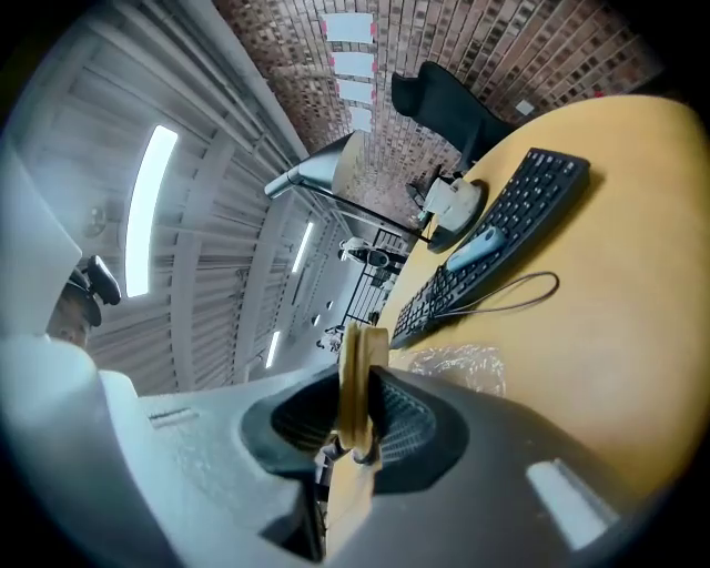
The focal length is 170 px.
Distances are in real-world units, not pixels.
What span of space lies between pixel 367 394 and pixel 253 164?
120.91 inches

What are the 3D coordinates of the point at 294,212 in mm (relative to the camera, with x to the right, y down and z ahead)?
(-1464, -1666, 3637)

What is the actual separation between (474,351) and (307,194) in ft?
12.984

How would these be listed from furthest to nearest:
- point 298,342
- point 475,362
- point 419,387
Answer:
point 298,342
point 475,362
point 419,387

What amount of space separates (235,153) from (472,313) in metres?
2.822

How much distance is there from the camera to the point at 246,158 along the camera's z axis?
5.885ft

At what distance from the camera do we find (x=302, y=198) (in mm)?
3198

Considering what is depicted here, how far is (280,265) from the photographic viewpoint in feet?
13.315

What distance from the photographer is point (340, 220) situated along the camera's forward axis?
16.415 feet

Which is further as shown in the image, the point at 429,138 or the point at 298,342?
the point at 298,342

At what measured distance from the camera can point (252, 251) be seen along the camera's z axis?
2.923 m

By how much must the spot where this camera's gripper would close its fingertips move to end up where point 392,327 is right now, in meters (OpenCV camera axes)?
(0.127, 0.099, 0.443)

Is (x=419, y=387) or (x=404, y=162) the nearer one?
(x=419, y=387)

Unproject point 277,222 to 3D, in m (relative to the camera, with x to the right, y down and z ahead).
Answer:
(-1.485, -1.144, 2.883)

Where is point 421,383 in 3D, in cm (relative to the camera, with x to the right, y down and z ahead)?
(3.4, 5.3, 7.7)

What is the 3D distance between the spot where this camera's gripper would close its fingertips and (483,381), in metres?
0.144

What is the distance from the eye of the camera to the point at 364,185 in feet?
9.279

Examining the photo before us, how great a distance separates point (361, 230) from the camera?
5.123 meters

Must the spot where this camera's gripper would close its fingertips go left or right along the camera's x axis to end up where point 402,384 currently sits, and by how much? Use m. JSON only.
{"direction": "right", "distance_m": 0.031}

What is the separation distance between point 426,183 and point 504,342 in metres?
2.430

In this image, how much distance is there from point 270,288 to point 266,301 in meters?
0.342

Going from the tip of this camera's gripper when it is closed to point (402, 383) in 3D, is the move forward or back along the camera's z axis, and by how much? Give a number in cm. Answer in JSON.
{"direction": "back", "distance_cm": 2.8}

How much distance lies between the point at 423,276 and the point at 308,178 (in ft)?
1.283

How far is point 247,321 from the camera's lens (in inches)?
124.35

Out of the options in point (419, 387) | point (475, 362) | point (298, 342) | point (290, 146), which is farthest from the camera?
point (298, 342)

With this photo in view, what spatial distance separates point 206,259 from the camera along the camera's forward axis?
191.9cm
